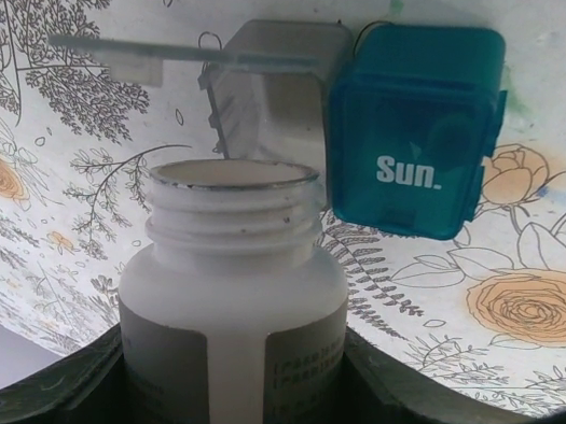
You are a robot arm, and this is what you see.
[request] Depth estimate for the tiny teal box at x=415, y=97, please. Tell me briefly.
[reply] Along the camera's viewing axis, the tiny teal box at x=415, y=97 is 8.1 cm out.
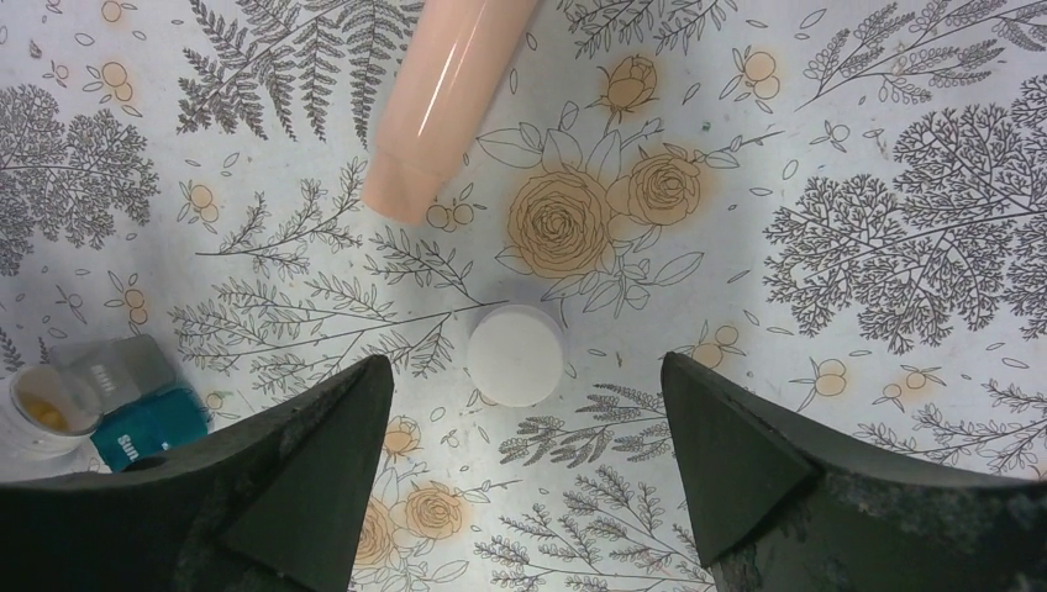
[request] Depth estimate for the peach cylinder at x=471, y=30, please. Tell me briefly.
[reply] Along the camera's viewing axis, the peach cylinder at x=471, y=30 is 16.8 cm out.
